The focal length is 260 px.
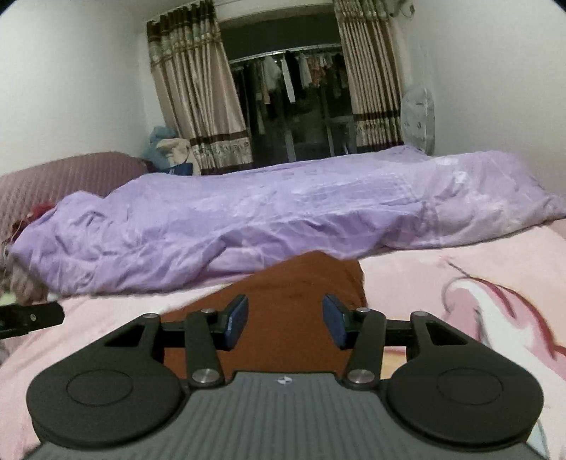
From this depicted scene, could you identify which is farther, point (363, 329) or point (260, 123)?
point (260, 123)

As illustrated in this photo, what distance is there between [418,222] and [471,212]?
0.459ft

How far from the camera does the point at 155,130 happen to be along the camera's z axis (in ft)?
7.315

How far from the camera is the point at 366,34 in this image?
1.837m

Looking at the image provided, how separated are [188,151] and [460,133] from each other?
2.256m

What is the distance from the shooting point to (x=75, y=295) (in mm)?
559

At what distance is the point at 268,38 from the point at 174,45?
1021 mm

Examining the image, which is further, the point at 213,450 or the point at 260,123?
the point at 260,123

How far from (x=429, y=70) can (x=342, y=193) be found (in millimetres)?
1976

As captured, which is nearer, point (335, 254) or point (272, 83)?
point (335, 254)

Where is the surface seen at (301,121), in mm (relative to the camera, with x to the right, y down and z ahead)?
(219, -1492, 3182)

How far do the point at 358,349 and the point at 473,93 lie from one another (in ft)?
6.520

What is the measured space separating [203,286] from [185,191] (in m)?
0.991

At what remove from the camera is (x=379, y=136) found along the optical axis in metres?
2.157

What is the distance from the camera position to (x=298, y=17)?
6.782 ft

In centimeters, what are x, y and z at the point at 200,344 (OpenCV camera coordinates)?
(-2.5, 3.2, 7.2)

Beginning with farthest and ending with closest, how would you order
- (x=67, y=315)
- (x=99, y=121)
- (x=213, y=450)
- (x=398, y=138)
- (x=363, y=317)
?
(x=398, y=138)
(x=99, y=121)
(x=67, y=315)
(x=363, y=317)
(x=213, y=450)

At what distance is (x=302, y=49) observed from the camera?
2.400 metres

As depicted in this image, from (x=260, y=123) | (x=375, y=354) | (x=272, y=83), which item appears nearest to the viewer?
(x=375, y=354)

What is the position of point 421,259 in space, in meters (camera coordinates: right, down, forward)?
(0.256, 0.040, 0.448)

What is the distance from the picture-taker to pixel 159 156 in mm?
2115

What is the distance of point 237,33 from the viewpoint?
85.56 inches

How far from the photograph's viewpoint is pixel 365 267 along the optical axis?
47.1 cm
